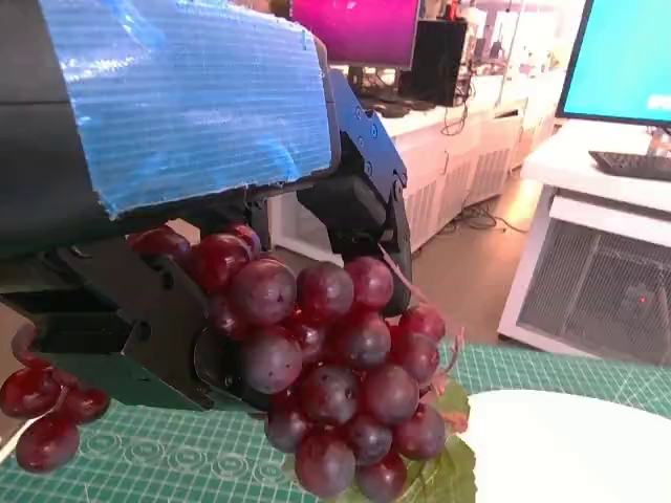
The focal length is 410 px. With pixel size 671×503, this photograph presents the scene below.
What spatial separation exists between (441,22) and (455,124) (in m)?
0.54

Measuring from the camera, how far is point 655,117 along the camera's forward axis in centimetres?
107.4

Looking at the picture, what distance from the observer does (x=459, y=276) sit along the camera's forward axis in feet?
7.00

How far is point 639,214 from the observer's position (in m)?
1.04

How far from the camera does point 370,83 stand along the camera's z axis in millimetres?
2006

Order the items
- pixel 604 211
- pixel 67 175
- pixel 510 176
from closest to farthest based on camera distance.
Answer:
pixel 67 175 < pixel 604 211 < pixel 510 176

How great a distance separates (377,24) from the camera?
1.51 metres

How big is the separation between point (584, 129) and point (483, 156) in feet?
4.50

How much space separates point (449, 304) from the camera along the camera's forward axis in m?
1.89

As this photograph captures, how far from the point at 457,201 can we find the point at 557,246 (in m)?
1.29

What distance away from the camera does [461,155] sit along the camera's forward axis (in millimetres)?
2439

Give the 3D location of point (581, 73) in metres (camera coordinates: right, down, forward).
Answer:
(0.656, -0.479, 1.079)

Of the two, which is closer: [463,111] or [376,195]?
[376,195]

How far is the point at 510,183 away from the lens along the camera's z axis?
373.6cm

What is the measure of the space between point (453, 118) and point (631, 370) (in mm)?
1863

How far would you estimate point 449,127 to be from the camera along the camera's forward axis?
211.9 centimetres

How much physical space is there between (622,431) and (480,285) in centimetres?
185.5

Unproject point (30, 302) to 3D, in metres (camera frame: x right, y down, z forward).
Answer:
(-0.055, 0.009, 0.074)

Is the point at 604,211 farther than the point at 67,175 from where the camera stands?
Yes

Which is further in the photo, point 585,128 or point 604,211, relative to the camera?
point 585,128

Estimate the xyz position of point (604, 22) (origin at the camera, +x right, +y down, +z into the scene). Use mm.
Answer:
(674, -578, 1016)

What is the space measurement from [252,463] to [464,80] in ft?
6.92

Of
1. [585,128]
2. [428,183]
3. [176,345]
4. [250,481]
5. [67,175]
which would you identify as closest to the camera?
[67,175]
